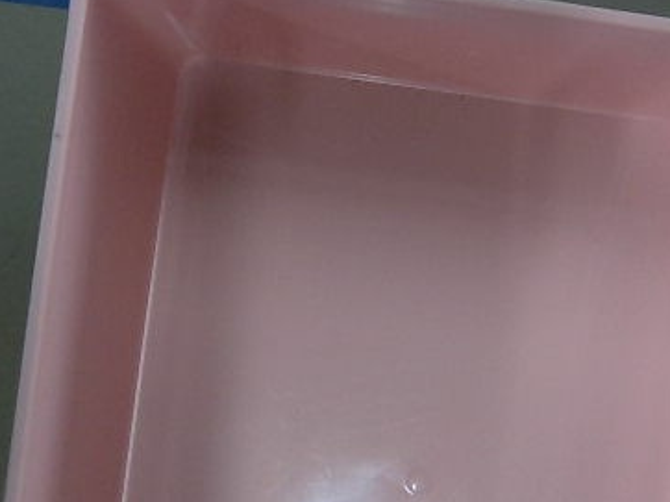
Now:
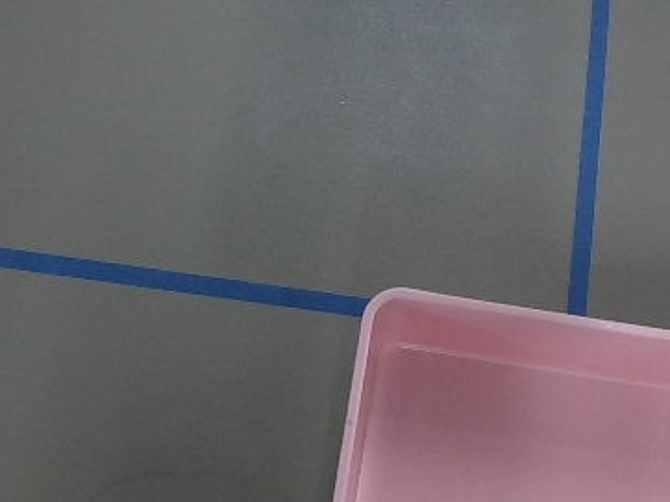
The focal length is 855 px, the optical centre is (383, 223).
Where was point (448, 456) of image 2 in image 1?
[272, 199]
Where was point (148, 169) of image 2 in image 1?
out of view
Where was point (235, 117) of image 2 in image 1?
out of view
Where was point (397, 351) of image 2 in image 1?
[201, 64]
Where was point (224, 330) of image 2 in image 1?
out of view
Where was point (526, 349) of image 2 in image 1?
[360, 51]
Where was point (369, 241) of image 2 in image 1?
out of view
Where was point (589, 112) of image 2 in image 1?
out of view
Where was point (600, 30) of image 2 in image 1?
out of view
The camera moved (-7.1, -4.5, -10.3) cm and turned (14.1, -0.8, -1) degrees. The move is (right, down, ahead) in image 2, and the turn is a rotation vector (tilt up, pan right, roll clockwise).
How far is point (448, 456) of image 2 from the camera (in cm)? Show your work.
In image 1: (272, 199)
Lens distortion: small
Without the rotation = (272, 199) rotated by (-14.1, 0.8, 1) degrees = (280, 410)
Parallax in x = 280 − 448 = -168 px
Pixels from centre = 280 − 383 = -103 px
Depth = (focal length × move right − pixels from centre × move ahead) / parallax = (855 × (-7.1) − (-103) × (-10.3)) / (-168) = (-6070.5 − 1060.9) / (-168) = -7131.4 / (-168) = 42.4 cm
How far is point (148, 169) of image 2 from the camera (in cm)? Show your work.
In image 1: out of view, so can't triangulate
Depth ≈ 45.4 cm
